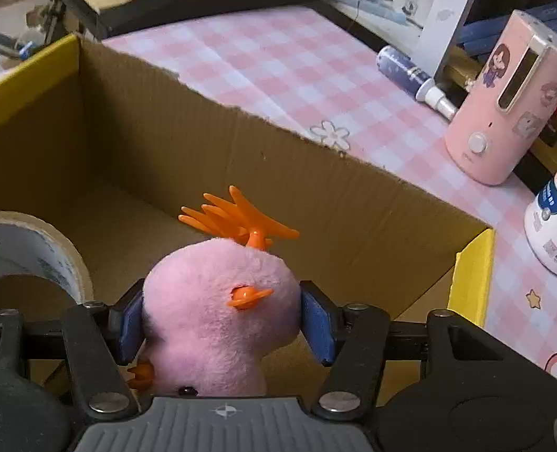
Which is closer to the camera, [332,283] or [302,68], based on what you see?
[332,283]

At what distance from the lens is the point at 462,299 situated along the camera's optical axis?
14.8cm

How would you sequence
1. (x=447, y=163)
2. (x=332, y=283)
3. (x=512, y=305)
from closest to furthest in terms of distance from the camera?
(x=332, y=283) < (x=512, y=305) < (x=447, y=163)

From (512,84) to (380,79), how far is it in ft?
0.595

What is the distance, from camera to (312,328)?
0.366 ft

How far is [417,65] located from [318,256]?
0.341m

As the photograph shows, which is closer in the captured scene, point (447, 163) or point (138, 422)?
point (138, 422)

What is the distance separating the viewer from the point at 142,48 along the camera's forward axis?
37.6 centimetres

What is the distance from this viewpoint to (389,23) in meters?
0.552

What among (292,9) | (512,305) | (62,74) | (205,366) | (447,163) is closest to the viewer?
(205,366)

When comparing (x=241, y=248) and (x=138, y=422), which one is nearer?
(x=138, y=422)

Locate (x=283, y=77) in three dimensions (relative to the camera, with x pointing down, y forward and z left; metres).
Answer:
(-0.156, 0.395, -0.008)

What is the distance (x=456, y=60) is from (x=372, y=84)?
133mm

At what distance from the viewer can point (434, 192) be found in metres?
0.342

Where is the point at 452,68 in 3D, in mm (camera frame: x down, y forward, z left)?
(-187, 424, -221)

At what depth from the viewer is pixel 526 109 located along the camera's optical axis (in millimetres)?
291

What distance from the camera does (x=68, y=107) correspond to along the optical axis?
0.659 feet

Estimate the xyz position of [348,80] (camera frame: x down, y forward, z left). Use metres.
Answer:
(-0.163, 0.419, -0.083)

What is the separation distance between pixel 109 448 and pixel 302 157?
15.0cm

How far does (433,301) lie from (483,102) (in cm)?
23.7

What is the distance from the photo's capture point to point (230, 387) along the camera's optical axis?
102 millimetres

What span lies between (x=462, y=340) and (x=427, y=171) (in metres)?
0.300

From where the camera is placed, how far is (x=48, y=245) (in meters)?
0.136
